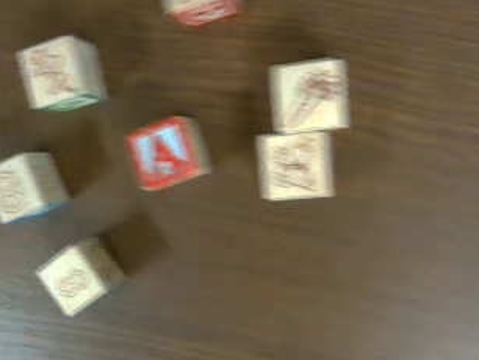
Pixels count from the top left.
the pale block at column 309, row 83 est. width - 3.4 centimeters.
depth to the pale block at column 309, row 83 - 23.1 centimeters.
